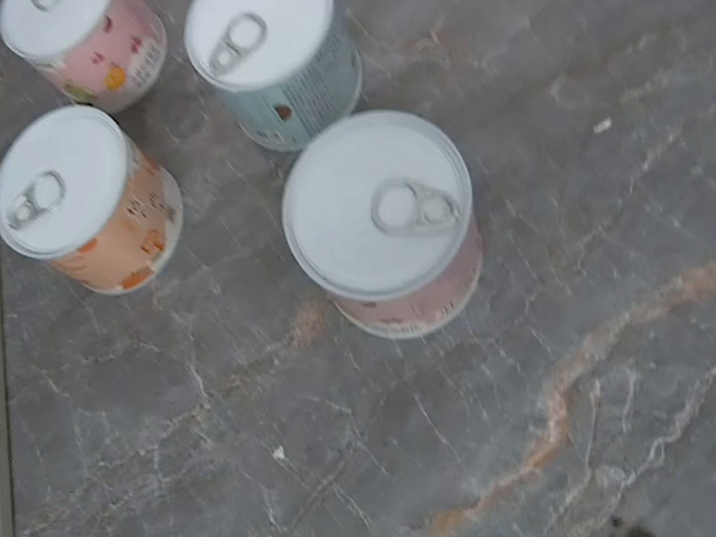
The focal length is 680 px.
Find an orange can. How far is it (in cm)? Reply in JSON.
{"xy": [87, 202], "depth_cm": 32.0}
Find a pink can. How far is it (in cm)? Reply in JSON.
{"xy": [80, 28], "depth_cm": 36.7}
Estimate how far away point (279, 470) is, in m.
0.302
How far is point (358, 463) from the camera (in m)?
0.291
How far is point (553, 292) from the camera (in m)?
0.290
